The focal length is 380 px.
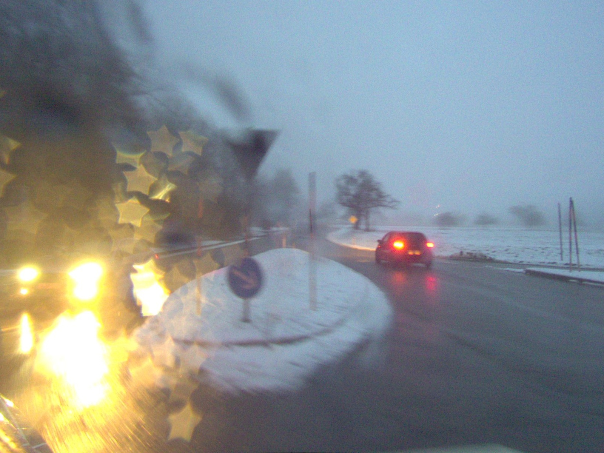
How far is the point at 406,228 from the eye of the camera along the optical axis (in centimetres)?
1392

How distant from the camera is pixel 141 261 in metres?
10.4

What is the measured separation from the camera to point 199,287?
957 cm

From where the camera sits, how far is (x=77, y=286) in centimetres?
808

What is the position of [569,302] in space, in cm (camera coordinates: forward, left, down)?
(784, -563, 155)

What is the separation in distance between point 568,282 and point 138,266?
12.3 meters

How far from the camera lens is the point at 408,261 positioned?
13.8 m

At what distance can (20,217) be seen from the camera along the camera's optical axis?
47.4ft

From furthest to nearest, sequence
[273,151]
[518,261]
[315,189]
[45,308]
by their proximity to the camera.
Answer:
[518,261]
[45,308]
[315,189]
[273,151]

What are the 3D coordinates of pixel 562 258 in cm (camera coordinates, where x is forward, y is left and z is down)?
(1985, -1386, 166)

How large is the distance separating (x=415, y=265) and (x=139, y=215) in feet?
83.2

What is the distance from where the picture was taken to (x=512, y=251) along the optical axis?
2238 cm

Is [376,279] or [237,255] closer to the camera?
[237,255]

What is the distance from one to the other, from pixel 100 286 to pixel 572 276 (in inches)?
500

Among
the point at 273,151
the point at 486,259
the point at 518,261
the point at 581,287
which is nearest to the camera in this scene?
the point at 273,151

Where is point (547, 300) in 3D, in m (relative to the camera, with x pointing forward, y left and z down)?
(8.26, -5.43, 1.58)

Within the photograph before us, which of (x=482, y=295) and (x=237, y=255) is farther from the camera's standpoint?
(x=482, y=295)

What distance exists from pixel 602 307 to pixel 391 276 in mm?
6228

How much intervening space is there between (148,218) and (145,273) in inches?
877

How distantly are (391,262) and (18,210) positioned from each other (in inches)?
574

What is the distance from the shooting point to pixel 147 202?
34.9 m

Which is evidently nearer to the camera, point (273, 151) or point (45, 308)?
point (273, 151)

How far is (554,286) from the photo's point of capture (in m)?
10.3
